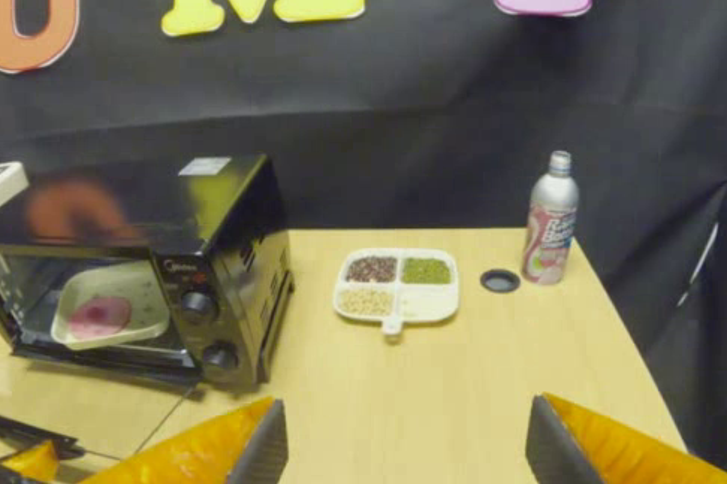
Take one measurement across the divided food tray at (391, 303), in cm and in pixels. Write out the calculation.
Physical size ≈ 16.0 cm
Edge pixels: (334, 292), (458, 292)
Size in pixels = 458 - 334 = 124 px
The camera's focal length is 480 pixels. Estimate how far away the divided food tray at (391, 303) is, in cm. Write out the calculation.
Depth = focal length * physical size / size in pixels = 480 * 16.0 / 124 = 61.9 cm
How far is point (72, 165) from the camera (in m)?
0.788
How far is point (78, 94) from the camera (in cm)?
73.3
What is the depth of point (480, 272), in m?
0.671
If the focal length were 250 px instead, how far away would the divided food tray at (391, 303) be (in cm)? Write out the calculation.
Depth = focal length * physical size / size in pixels = 250 * 16.0 / 124 = 32.3 cm
